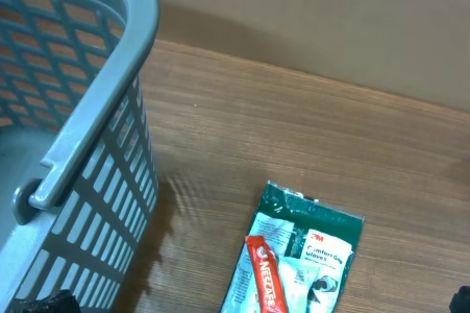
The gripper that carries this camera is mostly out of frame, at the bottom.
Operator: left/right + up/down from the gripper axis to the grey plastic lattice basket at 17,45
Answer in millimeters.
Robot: Left 248 millimeters; up 54 millimeters.
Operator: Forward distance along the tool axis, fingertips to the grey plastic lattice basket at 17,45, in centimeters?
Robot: Roughly 27.9 centimeters.
